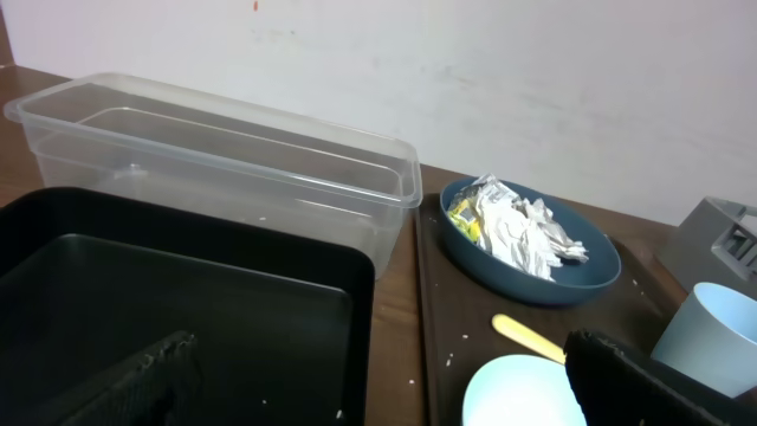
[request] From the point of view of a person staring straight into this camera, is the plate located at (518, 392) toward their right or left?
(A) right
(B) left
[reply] (B)
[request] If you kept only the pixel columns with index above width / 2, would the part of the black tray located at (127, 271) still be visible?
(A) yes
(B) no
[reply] (B)
